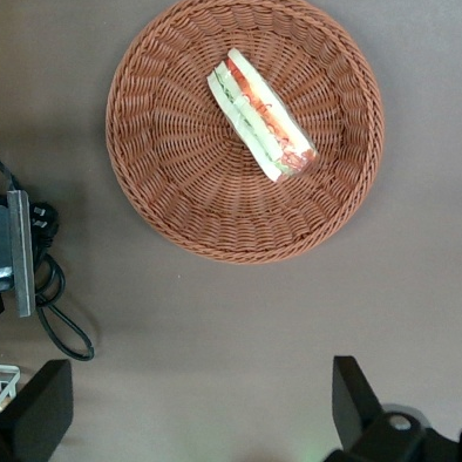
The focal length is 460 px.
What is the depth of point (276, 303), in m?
0.599
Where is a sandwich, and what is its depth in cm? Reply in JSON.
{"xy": [263, 114], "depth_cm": 42.9}
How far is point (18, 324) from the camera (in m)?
0.620
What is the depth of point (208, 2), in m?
0.439
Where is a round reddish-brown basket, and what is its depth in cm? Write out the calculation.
Pixel: (160, 170)
Edge pixels: (111, 159), (379, 92)
Size in pixels = sqrt((379 - 111)^2 + (159 - 92)^2) = 276 px
Real size: about 29.1 cm
Distance from the camera = focal length * real size / size in pixels = 460 * 29.1 / 276 = 48.5 cm
